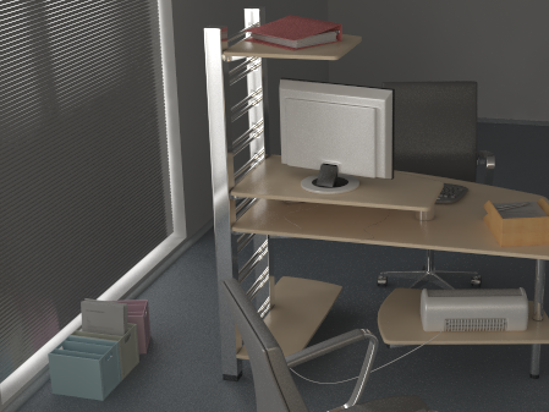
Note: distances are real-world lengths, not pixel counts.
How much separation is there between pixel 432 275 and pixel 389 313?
87 cm

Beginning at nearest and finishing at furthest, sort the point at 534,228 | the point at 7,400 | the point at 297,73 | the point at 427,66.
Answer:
the point at 534,228
the point at 7,400
the point at 297,73
the point at 427,66

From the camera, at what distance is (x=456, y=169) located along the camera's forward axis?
5.57m

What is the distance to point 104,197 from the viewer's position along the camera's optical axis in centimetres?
546

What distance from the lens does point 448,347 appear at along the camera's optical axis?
5030 mm

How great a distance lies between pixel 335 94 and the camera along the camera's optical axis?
4.41m

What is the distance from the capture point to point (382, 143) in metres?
4.37

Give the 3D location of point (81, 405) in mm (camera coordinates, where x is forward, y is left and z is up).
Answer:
(4643, 827, -853)

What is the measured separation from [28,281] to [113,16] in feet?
4.69

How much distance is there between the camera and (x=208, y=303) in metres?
5.58

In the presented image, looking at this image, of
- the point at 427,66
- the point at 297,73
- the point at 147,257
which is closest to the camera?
the point at 147,257

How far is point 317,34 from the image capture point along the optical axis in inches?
172

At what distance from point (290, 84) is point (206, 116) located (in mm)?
2023

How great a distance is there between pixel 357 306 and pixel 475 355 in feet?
2.48

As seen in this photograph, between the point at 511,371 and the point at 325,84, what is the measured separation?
1.53 metres

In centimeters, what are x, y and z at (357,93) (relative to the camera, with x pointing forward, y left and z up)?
(437, -34, 45)

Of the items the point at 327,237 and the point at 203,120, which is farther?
the point at 203,120

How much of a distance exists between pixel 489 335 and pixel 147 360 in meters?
1.58

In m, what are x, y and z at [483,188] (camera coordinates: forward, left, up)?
(4.91, -0.95, 0.08)

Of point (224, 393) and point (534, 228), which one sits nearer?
point (534, 228)

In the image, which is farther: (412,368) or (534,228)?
(412,368)

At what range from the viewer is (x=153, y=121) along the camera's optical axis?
19.5 ft

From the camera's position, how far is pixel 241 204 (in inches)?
187
